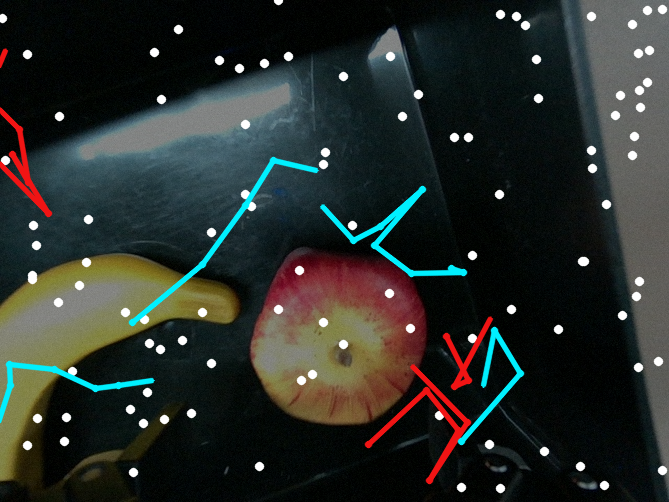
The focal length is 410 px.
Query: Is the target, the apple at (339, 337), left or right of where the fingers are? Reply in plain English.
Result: Right for the apple at (339, 337).
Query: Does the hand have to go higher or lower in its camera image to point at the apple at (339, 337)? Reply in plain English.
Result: Needs to go up.
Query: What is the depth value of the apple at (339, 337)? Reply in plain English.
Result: 0.142 meters from the camera.
